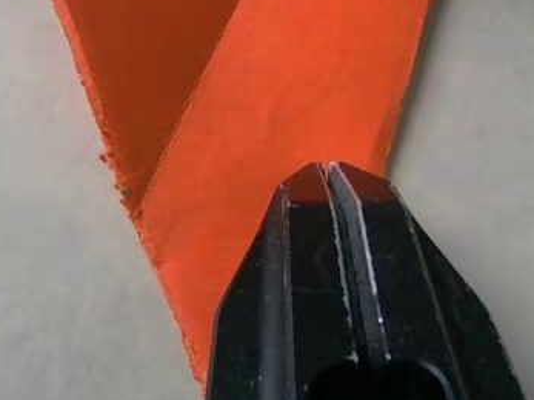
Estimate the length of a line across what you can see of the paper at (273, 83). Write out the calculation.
Real size ≈ 6.3 cm
Edges: (63, 24), (396, 118)
Size in pixels = √((396 − 63)² + (118 − 24)²) = 346 px
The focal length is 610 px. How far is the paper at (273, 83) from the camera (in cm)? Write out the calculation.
Depth = focal length × real size ÷ size in pixels = 610 × 6.3 ÷ 346 = 11.1 cm
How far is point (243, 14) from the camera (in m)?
0.12
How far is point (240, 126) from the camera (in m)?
0.11
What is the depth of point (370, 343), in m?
0.06
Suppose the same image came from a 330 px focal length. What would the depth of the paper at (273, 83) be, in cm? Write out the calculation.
Depth = focal length × real size ÷ size in pixels = 330 × 6.3 ÷ 346 = 6.0 cm
